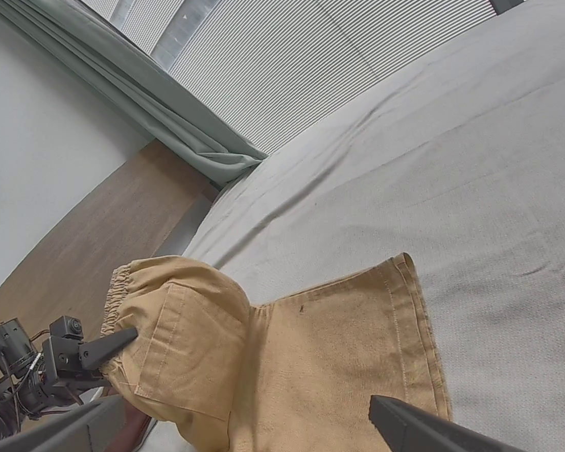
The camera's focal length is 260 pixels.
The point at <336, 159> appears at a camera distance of 0.645 m.
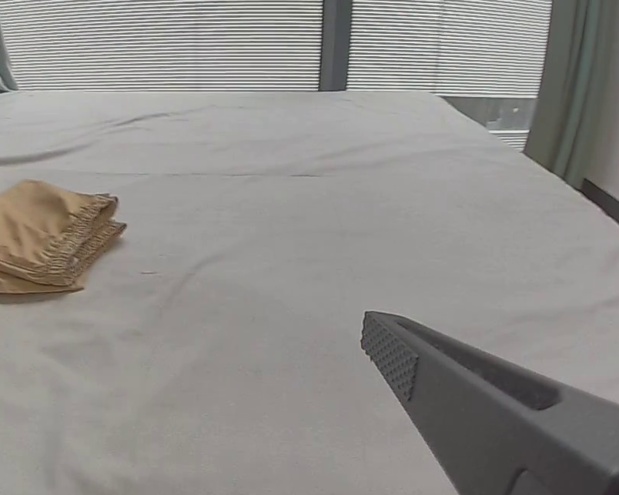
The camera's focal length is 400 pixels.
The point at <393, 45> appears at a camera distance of 1.399 m.
